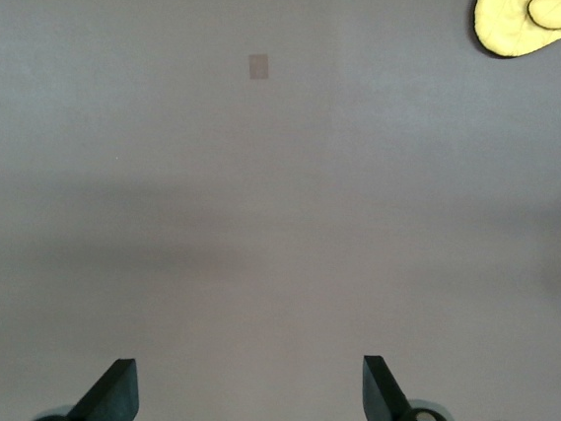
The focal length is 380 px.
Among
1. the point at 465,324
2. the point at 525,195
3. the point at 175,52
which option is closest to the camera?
the point at 175,52

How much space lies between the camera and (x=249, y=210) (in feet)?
1.709

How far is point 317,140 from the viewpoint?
0.504 metres

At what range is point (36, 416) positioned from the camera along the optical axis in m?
0.585

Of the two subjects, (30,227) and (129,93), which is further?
(30,227)

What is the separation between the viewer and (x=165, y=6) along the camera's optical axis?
47.2 centimetres

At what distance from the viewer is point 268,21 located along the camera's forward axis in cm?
47.6

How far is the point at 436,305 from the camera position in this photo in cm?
54.9

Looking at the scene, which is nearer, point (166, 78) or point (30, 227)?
point (166, 78)

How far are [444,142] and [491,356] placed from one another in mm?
329

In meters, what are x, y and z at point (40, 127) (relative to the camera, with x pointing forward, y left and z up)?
(0.499, 0.316, 0.109)

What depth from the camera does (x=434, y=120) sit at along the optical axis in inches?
19.66

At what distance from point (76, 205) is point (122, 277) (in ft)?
0.388

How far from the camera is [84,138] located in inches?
19.78

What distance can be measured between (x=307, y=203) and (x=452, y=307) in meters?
0.261

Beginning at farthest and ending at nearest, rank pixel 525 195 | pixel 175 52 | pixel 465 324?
pixel 465 324, pixel 525 195, pixel 175 52

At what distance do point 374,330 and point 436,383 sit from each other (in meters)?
0.133

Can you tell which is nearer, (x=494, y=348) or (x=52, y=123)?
(x=52, y=123)

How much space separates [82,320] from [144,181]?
0.233 metres

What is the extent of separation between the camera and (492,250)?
53.3 cm

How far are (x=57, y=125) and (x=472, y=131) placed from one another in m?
0.545

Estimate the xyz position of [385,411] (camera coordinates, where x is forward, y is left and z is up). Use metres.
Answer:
(0.116, -0.032, -0.062)

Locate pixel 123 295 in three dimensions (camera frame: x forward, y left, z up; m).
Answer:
(0.545, 0.227, -0.123)
